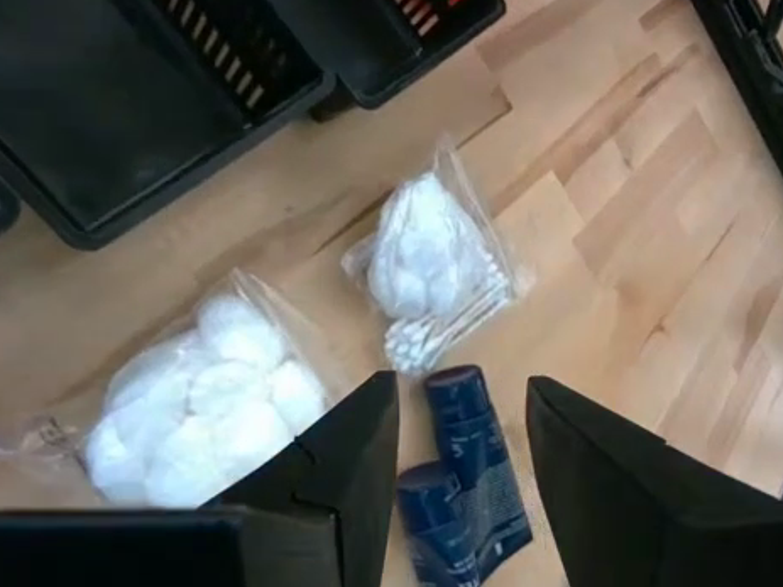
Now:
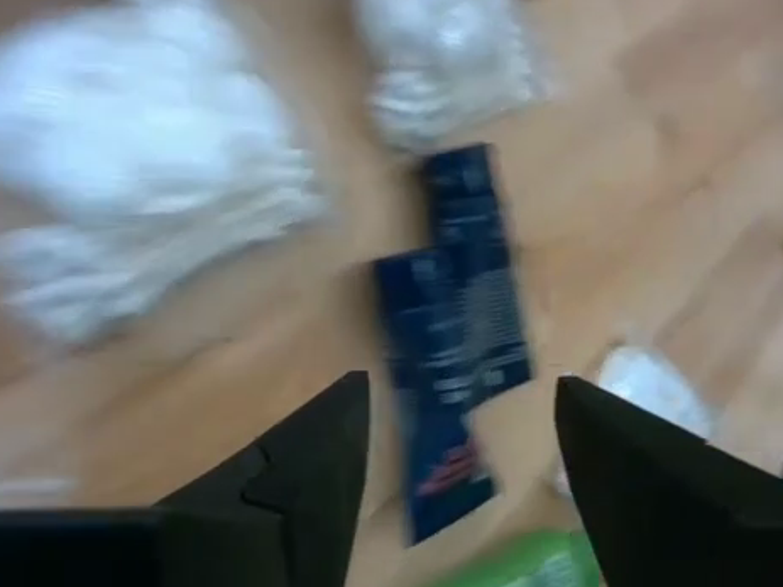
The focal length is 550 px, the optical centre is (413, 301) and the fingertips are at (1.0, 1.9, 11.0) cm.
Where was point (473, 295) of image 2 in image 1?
[478, 492]
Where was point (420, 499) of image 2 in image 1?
out of view
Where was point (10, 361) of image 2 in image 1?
out of view
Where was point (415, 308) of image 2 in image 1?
[434, 528]
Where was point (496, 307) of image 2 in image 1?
[497, 492]
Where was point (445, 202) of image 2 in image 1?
[448, 424]
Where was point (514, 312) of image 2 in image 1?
[513, 491]
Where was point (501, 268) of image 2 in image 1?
[499, 463]
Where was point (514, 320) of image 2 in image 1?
[514, 498]
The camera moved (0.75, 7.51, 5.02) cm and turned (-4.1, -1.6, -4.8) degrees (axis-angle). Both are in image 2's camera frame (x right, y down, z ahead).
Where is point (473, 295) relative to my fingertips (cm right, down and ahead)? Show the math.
Same point in image 1: (478, 492)
Lens distortion: small
Corrected for the turn = (478, 492) rotated by (4.1, 1.6, 4.8) degrees = (478, 455)
Shift in y = 455 - 295 = 160 px
Pixels from centre = 455 - 301 = 154 px
Depth = (focal length * move down - pixels from centre * move ahead) / shift = (550 * 7.51 - 154 * 5.02) / 160 = (4130.5 - 773.08) / 160 = 3357.42 / 160 = 21.0 cm
Right of the camera = (x - centre x) * depth / focal length = (473 - 413) * 21.0 / 550 = 2.3 cm
Down from the camera = (y - centre y) * depth / focal length = (295 - 301) * 21.0 / 550 = -0.2 cm
Offset = (right, down, depth) - fingertips = (2.3, -0.2, 21.0) - (1.0, 1.9, 11.0) = (1.3, -2.1, 10.0) cm
Between the fingers? no
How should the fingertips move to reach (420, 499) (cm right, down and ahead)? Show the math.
Same point in image 1: out of view, so can't triangulate
Depth by eye ≈ 19.1 cm
Right of the camera = (x - centre x) * depth / focal length = (420 - 413) * 19.1 / 550 = 0.2 cm
Down from the camera = (y - centre y) * depth / focal length = (499 - 301) * 19.1 / 550 = 6.9 cm
Offset = (right, down, depth) - fingertips = (0.2, 6.9, 19.1) - (1.0, 1.9, 11.0) = (-0.8, 5.0, 8.1) cm
Between the fingers? no
